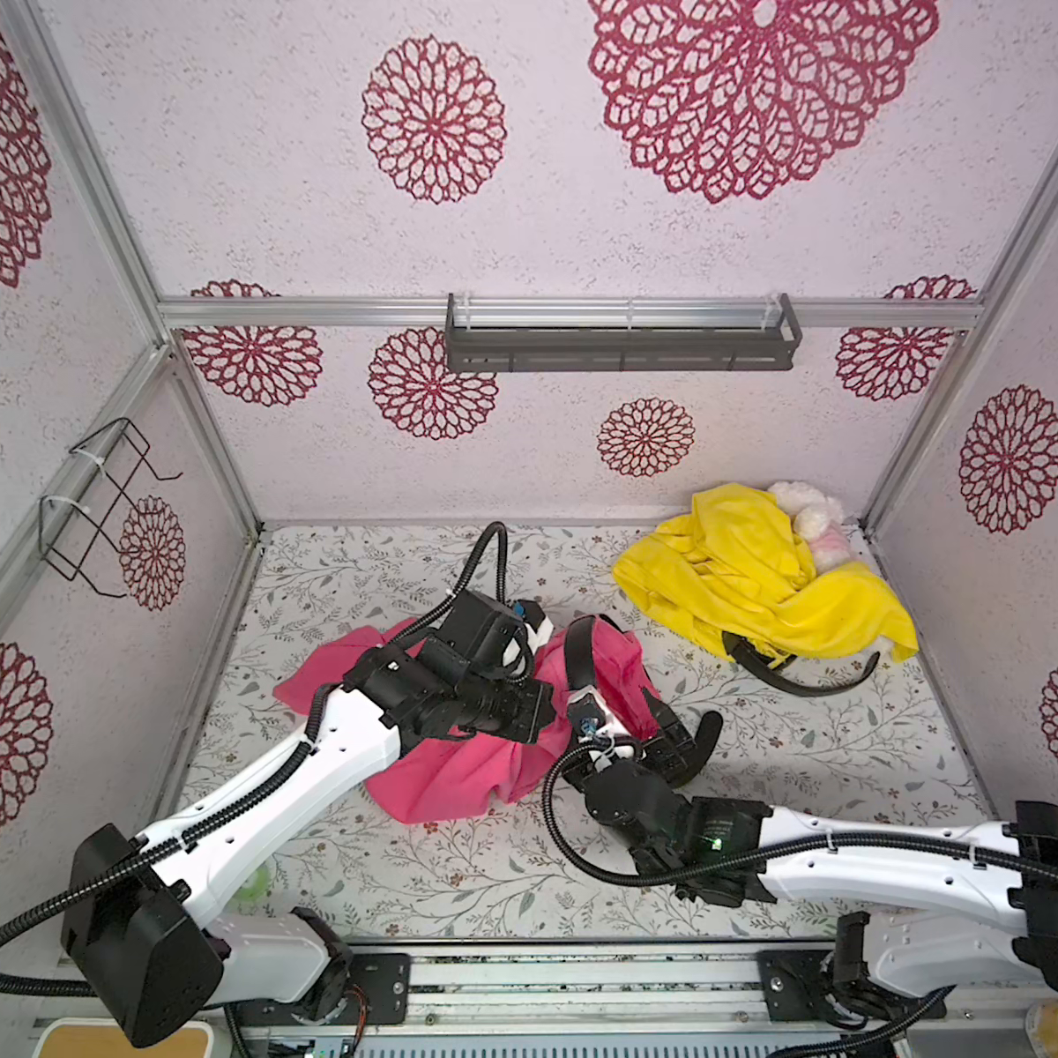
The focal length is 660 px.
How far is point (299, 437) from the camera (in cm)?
112.3
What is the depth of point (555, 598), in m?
1.125
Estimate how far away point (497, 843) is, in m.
0.863
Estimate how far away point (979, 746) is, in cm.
98.7
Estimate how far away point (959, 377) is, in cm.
101.1
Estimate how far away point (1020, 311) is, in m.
0.917
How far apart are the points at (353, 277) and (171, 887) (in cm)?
80.2
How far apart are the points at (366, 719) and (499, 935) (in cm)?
43.9
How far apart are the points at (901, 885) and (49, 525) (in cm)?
88.3
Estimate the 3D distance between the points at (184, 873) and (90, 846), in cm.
6.4
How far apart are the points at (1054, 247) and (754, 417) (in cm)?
42.7
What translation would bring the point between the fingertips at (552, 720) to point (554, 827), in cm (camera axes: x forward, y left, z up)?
-13.6, 0.2, -7.4
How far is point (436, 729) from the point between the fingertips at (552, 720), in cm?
23.2
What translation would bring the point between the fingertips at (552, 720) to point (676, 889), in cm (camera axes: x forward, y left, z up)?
-19.1, -10.3, -10.7
